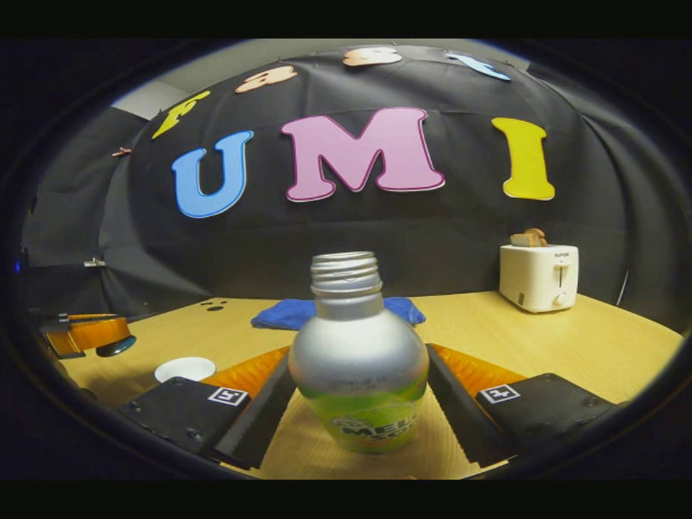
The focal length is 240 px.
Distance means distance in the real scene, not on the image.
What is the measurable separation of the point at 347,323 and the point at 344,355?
0.015 metres

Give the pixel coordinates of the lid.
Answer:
[114, 347]

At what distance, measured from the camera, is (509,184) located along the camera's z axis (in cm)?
46.4

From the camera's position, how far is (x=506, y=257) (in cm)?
47.4

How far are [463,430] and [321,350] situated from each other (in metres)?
0.074

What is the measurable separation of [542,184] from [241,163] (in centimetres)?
82.3

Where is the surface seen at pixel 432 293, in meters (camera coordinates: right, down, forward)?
(0.223, 0.093, 0.572)

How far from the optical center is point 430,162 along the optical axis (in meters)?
0.499

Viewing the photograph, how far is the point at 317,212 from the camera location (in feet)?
1.891

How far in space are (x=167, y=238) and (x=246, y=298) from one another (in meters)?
0.408

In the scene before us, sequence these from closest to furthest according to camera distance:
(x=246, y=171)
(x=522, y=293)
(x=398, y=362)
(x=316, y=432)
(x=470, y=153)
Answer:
1. (x=398, y=362)
2. (x=316, y=432)
3. (x=522, y=293)
4. (x=470, y=153)
5. (x=246, y=171)

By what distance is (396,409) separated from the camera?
85mm

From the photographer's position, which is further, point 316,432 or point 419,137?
point 419,137

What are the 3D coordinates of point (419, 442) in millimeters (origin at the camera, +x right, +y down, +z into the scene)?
(57, 158, 122)

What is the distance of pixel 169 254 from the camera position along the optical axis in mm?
683

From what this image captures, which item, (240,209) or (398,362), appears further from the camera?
(240,209)

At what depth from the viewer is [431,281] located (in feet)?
1.854

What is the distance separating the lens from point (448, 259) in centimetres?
54.4

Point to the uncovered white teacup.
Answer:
(184, 367)
